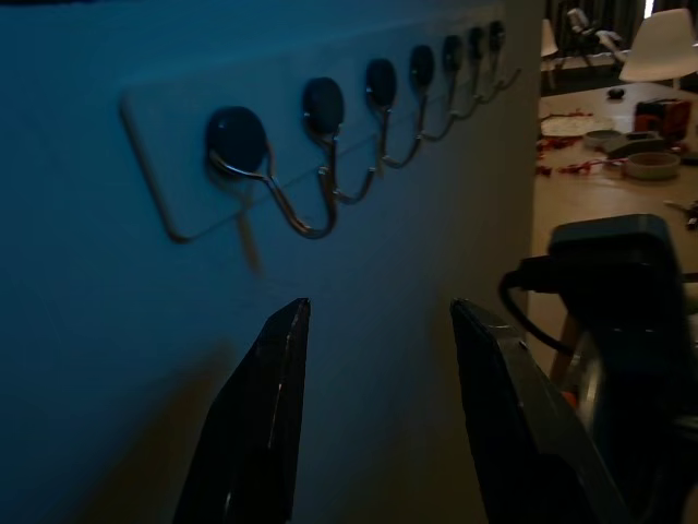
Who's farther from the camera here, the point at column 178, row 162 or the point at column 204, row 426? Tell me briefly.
The point at column 178, row 162 is the farther one.
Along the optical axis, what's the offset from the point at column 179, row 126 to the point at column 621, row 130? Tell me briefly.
By about 82.1 cm.
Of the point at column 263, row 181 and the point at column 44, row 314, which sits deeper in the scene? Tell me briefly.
The point at column 263, row 181 sits farther back.
